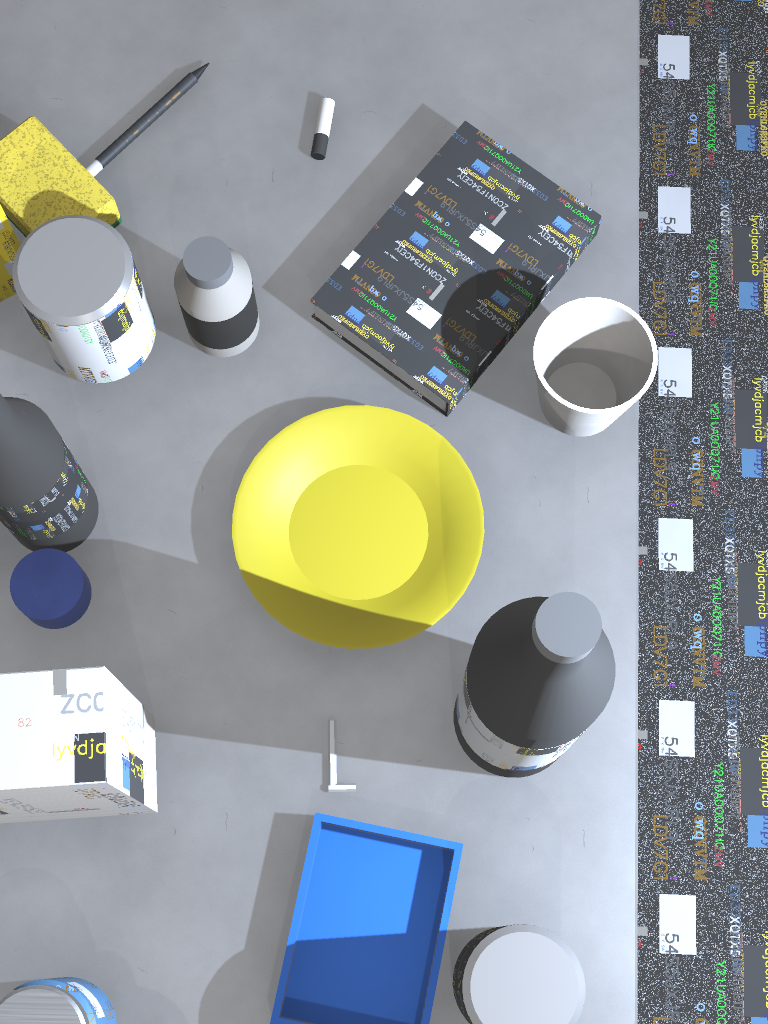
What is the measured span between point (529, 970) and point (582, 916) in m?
0.133

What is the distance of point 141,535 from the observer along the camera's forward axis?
1022mm

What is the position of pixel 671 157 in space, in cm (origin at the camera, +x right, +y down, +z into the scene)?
(32.9, -40.6, 178.2)

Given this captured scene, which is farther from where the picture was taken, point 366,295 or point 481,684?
point 366,295

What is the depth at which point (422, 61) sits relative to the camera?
111.7 cm

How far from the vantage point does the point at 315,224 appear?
1082 mm

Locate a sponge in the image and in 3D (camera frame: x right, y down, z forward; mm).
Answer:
(47,181), at (-227, -223, 1053)

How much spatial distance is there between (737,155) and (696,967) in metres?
0.897

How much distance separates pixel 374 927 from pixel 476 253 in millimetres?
443

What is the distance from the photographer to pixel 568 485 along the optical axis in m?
1.032

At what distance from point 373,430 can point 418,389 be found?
0.045 metres

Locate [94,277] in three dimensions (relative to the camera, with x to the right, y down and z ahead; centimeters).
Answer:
(-17.7, -14.3, 95.2)

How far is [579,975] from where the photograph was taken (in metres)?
0.833

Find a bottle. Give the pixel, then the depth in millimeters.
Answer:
(533, 683), 764 millimeters

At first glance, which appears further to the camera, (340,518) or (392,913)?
(340,518)

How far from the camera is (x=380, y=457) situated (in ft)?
3.378

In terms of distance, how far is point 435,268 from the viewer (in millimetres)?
1043

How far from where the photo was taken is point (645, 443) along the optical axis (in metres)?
1.690

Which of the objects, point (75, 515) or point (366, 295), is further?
point (366, 295)
